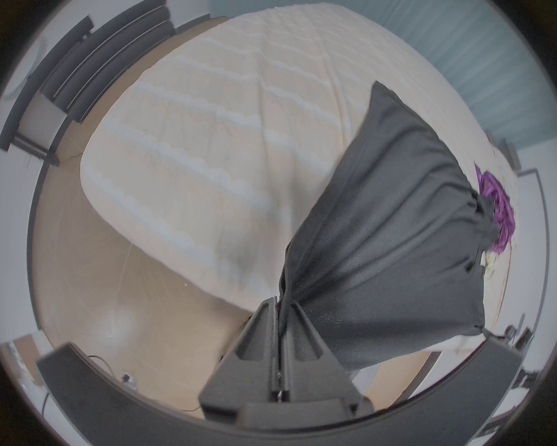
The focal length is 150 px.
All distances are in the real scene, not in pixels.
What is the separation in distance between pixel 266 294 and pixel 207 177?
0.134m

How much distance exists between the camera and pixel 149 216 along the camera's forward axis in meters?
0.134

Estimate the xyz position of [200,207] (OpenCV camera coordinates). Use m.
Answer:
(-0.079, -0.015, 0.142)

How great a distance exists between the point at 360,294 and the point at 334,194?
106 mm

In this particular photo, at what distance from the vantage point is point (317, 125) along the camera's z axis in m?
0.168

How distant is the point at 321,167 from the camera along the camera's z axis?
162mm

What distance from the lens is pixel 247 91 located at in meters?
0.159

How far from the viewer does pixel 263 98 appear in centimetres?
16.1

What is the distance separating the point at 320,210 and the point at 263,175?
68 mm

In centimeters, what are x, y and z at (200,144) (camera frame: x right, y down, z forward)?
(-8.7, -8.8, 14.6)

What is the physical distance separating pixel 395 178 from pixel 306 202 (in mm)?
115

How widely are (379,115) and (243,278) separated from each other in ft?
0.896

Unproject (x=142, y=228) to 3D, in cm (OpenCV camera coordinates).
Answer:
(-15.0, 0.6, 13.3)

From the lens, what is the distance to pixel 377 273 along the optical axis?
14.1cm

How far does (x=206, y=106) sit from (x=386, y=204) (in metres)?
0.245

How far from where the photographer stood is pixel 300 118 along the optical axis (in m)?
0.166

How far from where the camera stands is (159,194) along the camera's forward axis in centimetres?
13.7

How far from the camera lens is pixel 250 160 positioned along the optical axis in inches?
5.97
